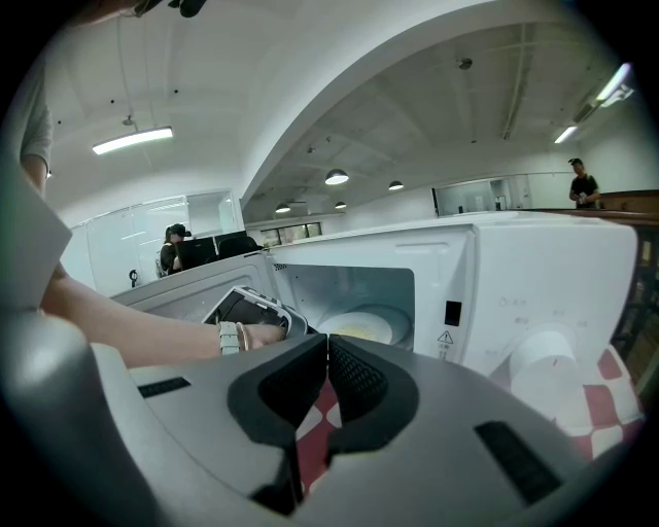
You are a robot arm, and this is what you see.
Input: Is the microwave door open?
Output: Yes, it is open.
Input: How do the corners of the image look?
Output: Dark, with a rounded black border.
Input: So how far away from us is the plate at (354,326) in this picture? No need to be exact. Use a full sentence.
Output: The range from the camera to the plate at (354,326) is 315 mm.
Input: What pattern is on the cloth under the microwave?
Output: It has a red and white checkered pattern.
